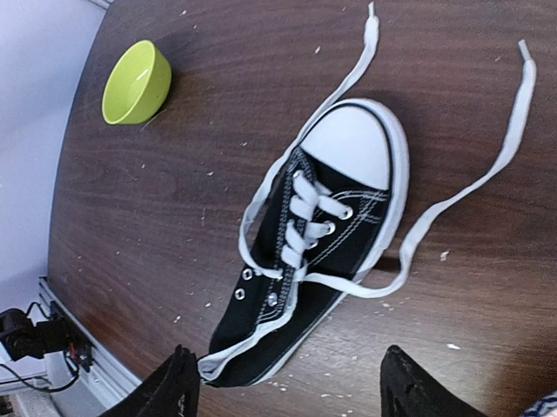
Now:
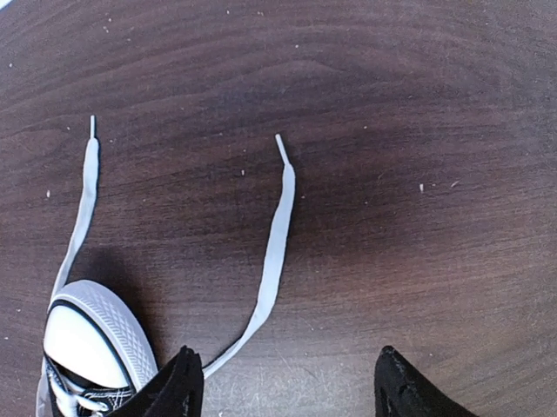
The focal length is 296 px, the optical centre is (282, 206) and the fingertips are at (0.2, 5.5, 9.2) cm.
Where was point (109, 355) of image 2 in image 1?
[384, 155]
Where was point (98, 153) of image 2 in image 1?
[379, 26]
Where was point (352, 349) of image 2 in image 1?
out of view
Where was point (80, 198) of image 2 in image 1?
[361, 51]
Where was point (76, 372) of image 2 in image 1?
[338, 168]
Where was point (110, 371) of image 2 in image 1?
[378, 170]
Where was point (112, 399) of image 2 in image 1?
[366, 200]
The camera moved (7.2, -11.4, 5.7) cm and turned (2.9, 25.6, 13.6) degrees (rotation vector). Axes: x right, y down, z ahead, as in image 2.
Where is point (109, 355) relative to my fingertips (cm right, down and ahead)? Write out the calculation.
In image 1: (384, 155)
Lens distortion: too large to triangulate
Depth ≈ 13.3 cm
Right of the camera ≈ -9.9 cm
Down from the camera ≈ 8.5 cm
Offset = (right, down, depth) − fingertips = (-9.9, 8.5, 13.3) − (0.2, 5.5, 9.2) = (-10.1, 3.0, 4.1) cm
If I closed now, would that point be between the fingertips? no
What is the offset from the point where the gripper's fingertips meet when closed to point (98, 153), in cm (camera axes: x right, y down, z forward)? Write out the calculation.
In image 1: (379, 26)
Lens distortion: too large to triangulate
Depth ≈ 17.9 cm
Right of the camera ≈ -13.0 cm
Down from the camera ≈ -3.8 cm
Offset = (right, down, depth) − fingertips = (-13.0, -3.8, 17.9) − (0.2, 5.5, 9.2) = (-13.2, -9.3, 8.7) cm
If I closed now, would that point be between the fingertips? no
